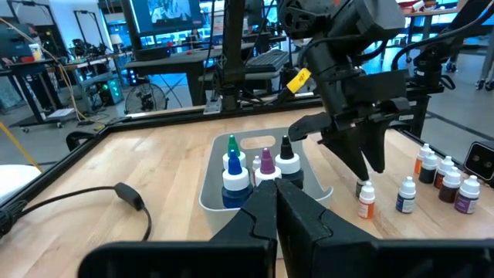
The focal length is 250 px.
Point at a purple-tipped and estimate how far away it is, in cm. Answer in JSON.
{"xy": [266, 159], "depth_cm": 25.6}
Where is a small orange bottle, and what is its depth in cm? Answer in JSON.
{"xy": [367, 194], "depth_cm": 31.2}
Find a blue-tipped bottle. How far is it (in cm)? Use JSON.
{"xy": [237, 188], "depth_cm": 26.4}
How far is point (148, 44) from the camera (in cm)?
118.2
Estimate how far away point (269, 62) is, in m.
1.034
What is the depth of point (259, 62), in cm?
105.3
